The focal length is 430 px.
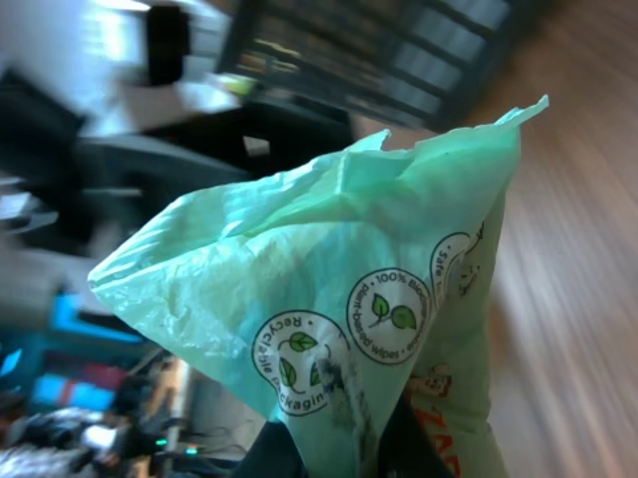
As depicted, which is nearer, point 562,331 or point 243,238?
point 243,238

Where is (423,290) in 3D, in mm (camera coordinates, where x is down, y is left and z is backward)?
(9, -19, -76)

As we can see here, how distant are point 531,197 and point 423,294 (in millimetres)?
332

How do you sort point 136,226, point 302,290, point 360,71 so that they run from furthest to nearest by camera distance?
point 360,71, point 136,226, point 302,290

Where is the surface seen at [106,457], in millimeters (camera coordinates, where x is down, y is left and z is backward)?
(631, 609, -1278)

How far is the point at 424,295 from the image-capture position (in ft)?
0.248

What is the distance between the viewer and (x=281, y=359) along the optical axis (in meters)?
0.073

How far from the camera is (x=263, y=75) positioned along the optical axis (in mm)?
417

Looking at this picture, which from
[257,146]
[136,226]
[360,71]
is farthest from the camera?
[360,71]

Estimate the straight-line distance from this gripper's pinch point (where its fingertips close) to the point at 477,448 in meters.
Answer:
0.034

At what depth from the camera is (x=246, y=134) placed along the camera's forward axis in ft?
0.925

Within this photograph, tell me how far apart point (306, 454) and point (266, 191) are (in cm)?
4.7

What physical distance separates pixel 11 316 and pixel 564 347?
3787 millimetres

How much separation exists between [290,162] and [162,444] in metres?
1.379

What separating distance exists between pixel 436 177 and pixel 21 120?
10.66 inches

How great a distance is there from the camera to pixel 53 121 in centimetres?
27.3

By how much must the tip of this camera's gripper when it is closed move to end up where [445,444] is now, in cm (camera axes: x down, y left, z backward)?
(1.2, -2.3, -0.1)

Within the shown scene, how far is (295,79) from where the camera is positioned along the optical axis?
42.7 centimetres

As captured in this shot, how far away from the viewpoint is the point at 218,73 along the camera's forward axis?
15.94 inches

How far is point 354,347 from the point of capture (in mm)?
72

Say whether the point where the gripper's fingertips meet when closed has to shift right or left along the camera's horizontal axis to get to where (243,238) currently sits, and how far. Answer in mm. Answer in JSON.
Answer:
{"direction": "left", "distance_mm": 20}

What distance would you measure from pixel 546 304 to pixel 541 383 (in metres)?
0.057

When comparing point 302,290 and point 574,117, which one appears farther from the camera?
point 574,117

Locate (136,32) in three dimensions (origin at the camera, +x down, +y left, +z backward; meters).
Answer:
(-0.106, 0.093, -0.225)

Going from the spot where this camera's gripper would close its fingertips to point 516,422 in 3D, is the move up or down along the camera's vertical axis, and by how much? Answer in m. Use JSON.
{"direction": "down", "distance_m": 0.101}

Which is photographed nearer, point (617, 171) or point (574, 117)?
point (617, 171)

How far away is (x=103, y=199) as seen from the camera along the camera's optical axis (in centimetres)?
21.4
